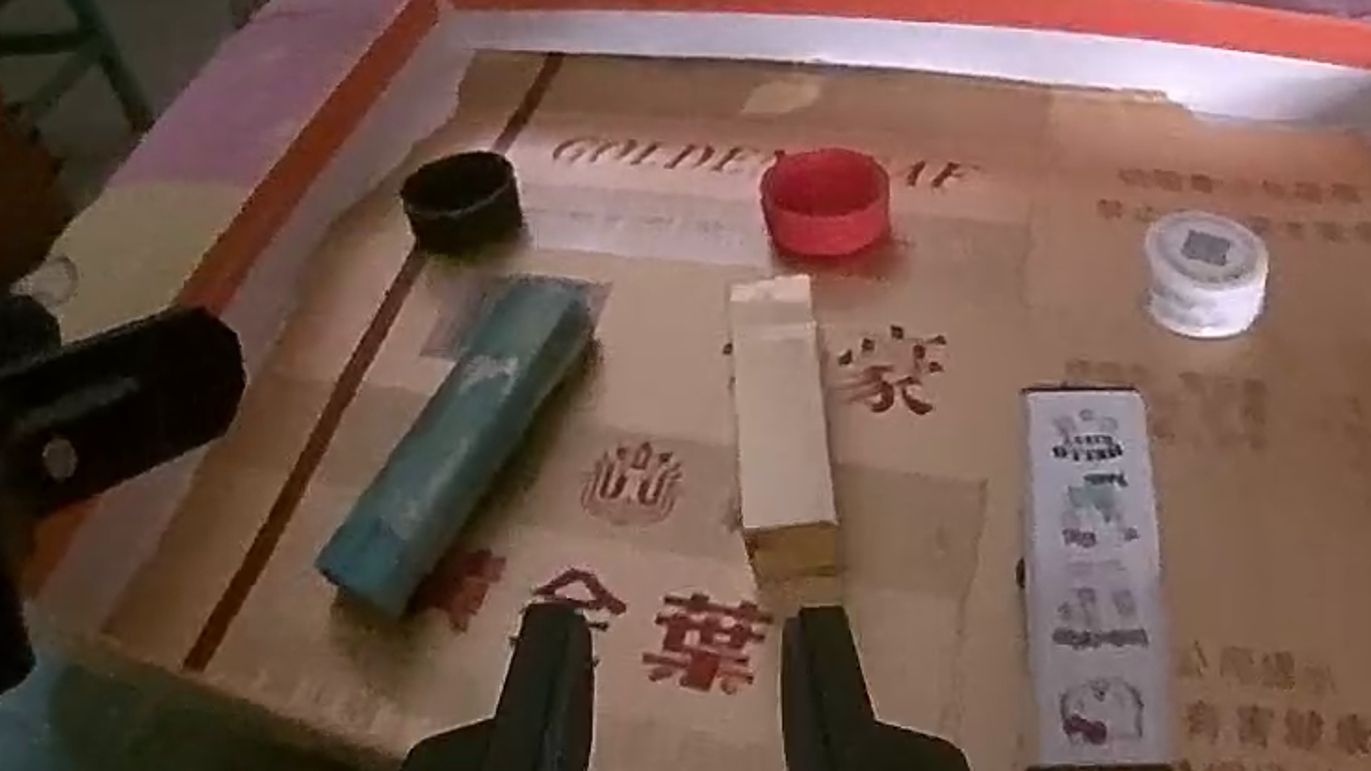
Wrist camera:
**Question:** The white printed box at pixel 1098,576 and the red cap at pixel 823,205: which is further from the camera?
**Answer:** The red cap, by depth.

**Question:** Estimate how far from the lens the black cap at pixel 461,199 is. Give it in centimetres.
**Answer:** Close to 28.7 cm.

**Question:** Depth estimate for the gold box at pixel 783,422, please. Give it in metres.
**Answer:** I'd say 0.214 m.

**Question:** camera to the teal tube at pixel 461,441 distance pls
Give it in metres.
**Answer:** It's about 0.232 m away.

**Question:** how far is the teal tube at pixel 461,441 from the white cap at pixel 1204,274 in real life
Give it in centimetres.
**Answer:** Somewhere around 15.9 cm.

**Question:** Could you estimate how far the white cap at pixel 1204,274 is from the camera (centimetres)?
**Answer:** The depth is 22.5 cm.

